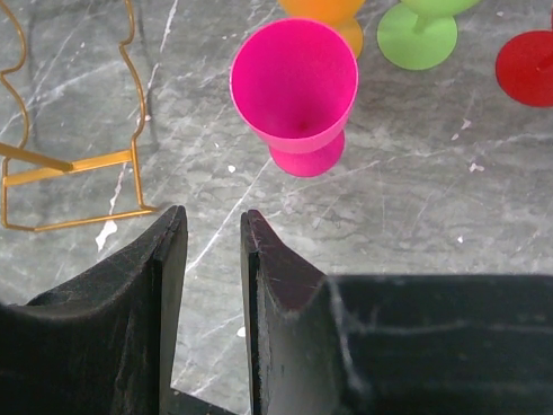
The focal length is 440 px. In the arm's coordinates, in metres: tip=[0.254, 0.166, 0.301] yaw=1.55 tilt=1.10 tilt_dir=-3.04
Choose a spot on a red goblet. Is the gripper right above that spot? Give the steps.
Red goblet: pixel (538, 65)
Spot straight below the gripper: (301, 240)
Offset right in the picture ~ 0.222 m
Offset up in the picture ~ 0.155 m
Picture right, in the arm's axes = (cos(yaw), sin(yaw)) = (cos(1.55), sin(1.55)) = (0.021, 1.000)
Picture up, in the arm's axes = (-sin(yaw), cos(yaw)) = (-1.000, 0.021)
Move = offset right * picture right + offset up * picture up = 0.222 * (0.021, 1.000) + 0.155 * (-1.000, 0.021) = (-0.150, 0.225) m
New position = tip + move = (0.254, 0.166) + (-0.150, 0.225) = (0.104, 0.391) m
Length of the move = sqrt((-0.150)**2 + 0.225**2) = 0.270 m
Lined up (within 0.02 m)? 0.270 >= 0.02, so no
